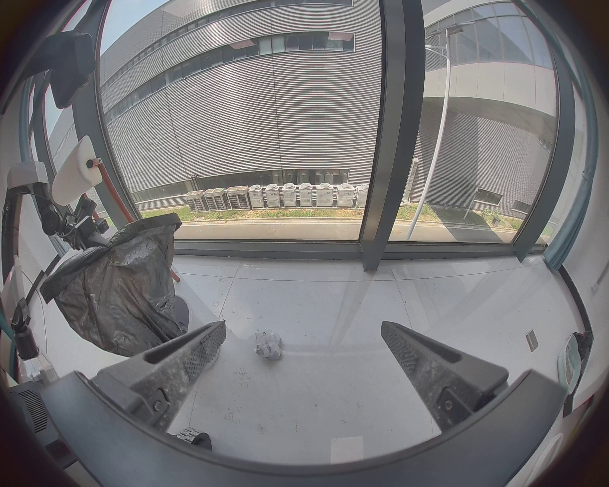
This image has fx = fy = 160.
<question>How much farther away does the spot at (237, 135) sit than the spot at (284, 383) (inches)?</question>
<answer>5.8 inches</answer>
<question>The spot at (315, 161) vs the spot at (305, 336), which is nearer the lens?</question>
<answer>the spot at (305, 336)</answer>
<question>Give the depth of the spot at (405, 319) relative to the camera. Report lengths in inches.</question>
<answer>21.8 inches</answer>
